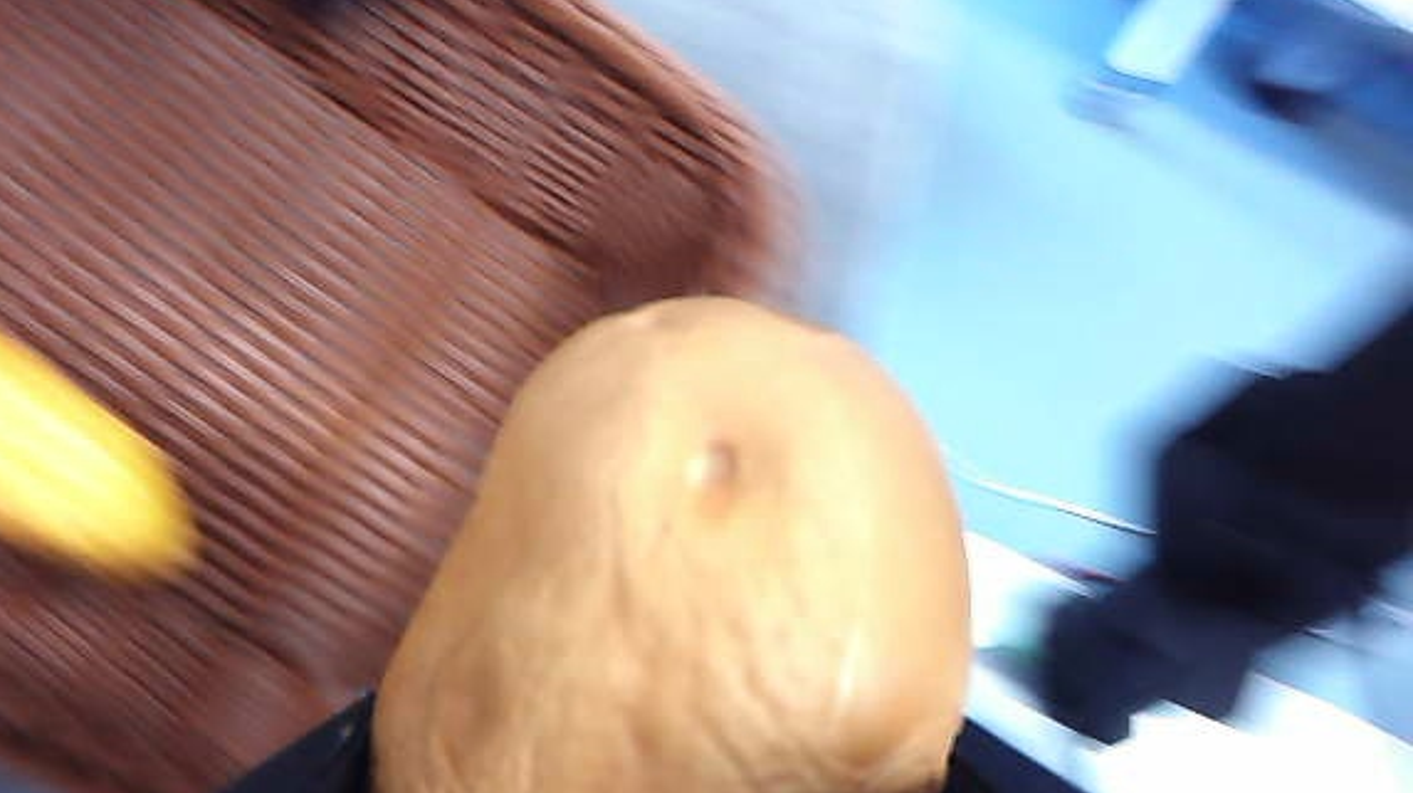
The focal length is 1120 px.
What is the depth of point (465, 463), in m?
0.333
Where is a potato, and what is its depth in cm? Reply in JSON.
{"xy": [673, 695], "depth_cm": 9.4}
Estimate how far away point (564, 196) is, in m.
0.342
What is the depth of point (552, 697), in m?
0.096
